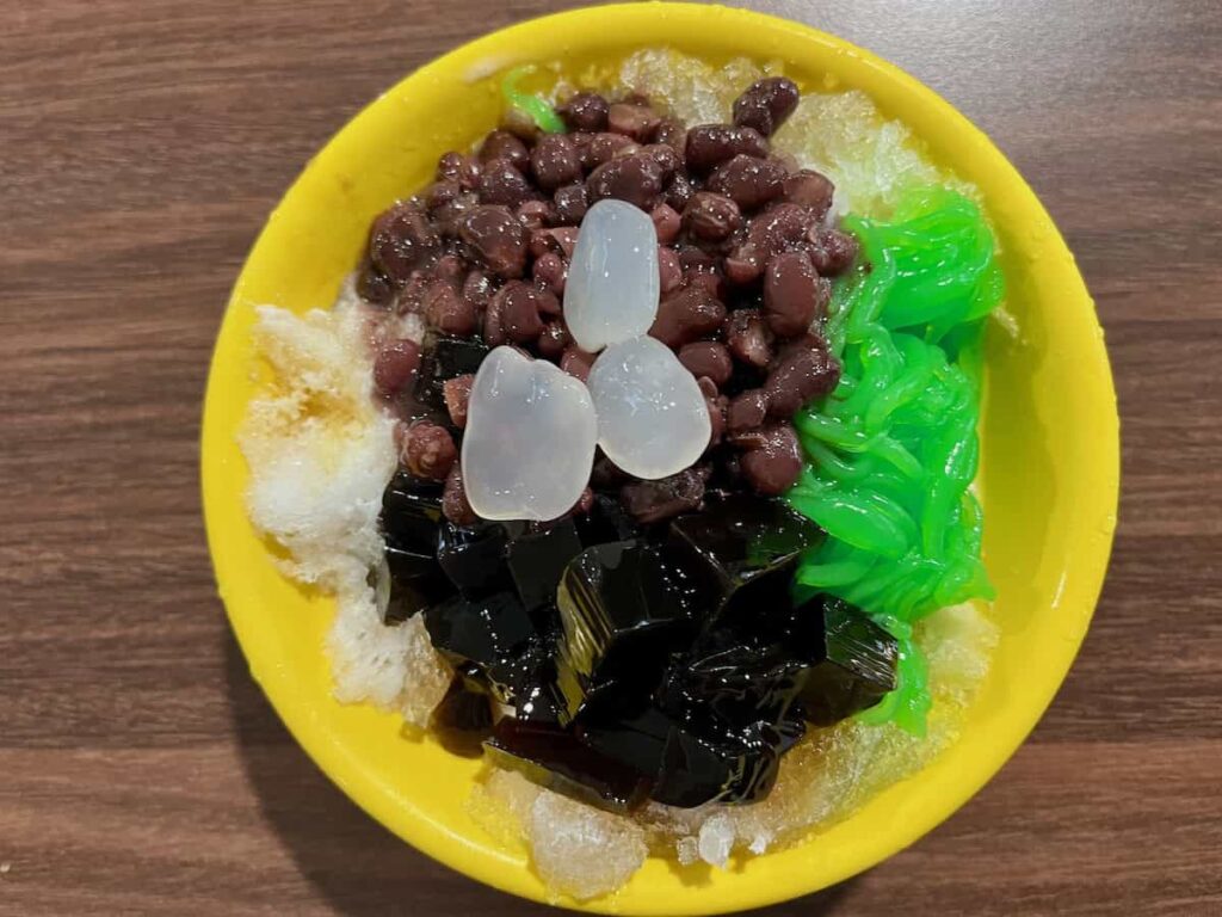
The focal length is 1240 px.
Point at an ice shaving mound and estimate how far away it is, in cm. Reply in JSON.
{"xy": [406, 672], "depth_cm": 22.5}
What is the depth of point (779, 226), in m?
0.216
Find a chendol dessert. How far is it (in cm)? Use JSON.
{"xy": [653, 461], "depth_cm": 19.9}
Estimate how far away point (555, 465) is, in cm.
19.9
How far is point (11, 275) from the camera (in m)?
0.267
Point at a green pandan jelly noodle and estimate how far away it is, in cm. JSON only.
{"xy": [902, 429], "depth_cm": 21.9}
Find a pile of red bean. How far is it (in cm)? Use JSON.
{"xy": [703, 265], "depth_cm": 22.2}
